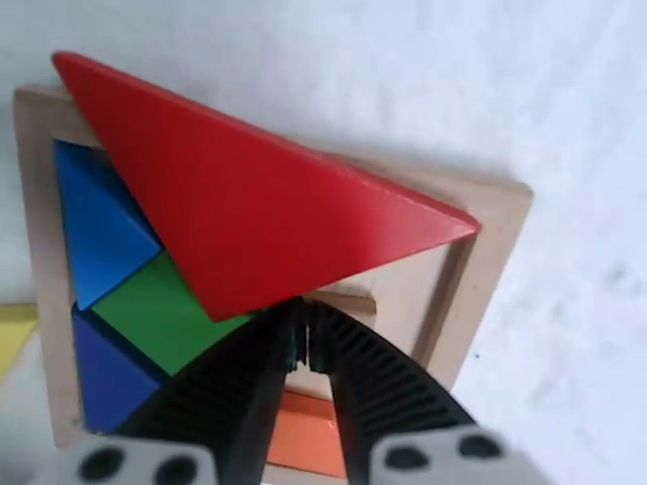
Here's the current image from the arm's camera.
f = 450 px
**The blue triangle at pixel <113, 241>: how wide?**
About 1.9 cm across.

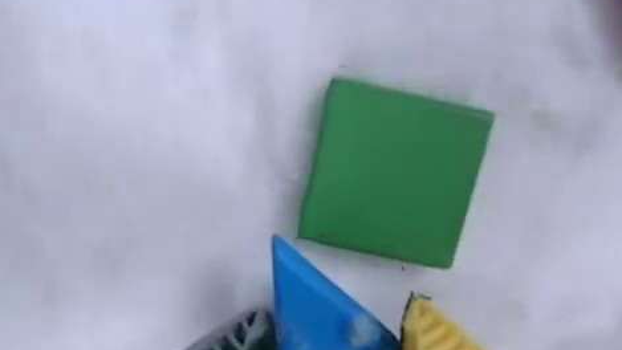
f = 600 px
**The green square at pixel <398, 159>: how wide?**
About 3.5 cm across.

